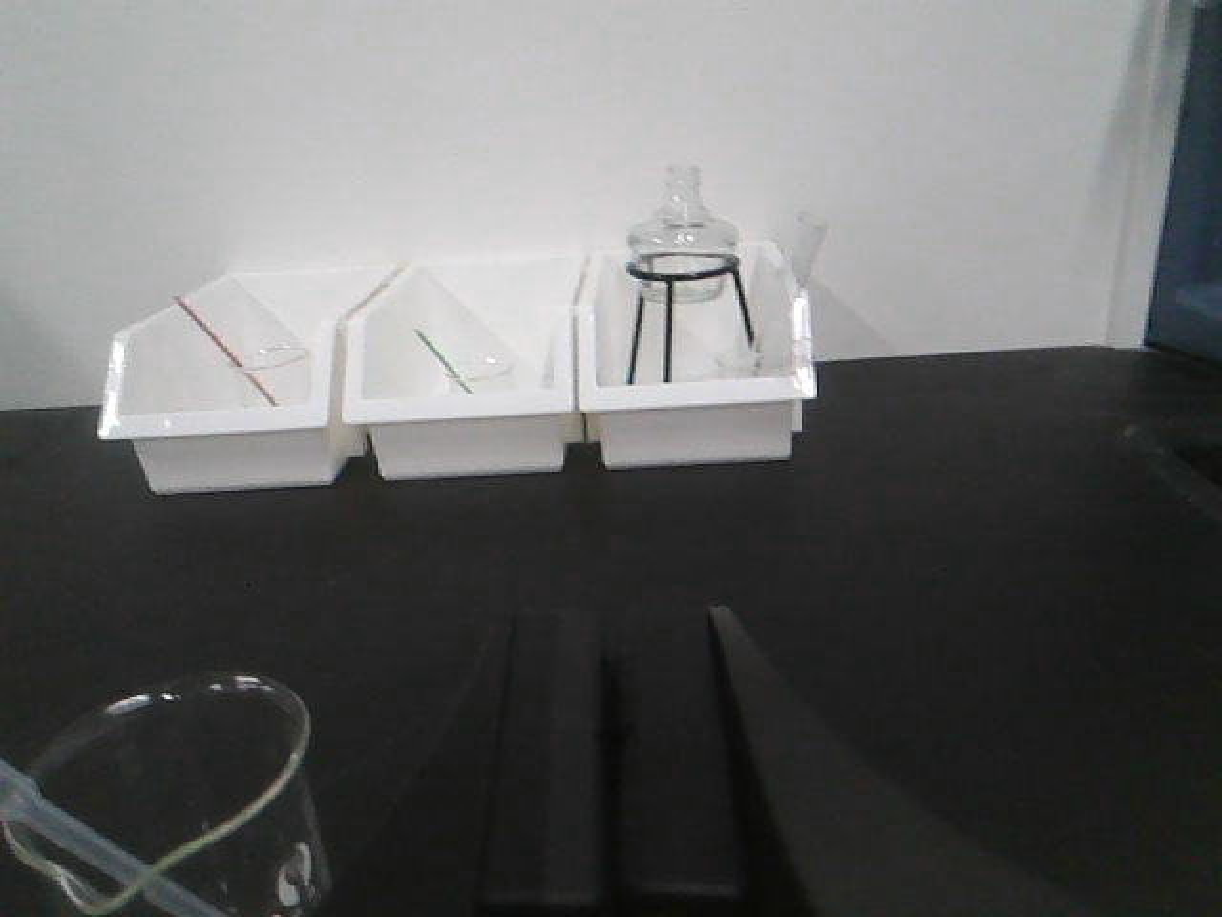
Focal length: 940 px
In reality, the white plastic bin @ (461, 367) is 15.0 cm wide.
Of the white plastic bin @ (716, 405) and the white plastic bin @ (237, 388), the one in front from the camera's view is the white plastic bin @ (716, 405).
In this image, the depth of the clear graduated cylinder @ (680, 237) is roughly 64.4 cm.
